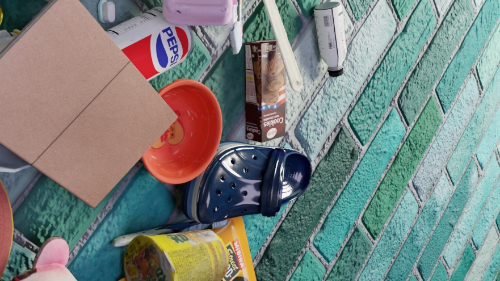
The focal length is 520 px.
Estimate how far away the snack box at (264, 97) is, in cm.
75.2
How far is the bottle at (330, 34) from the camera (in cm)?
82.0
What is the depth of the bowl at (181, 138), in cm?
64.9
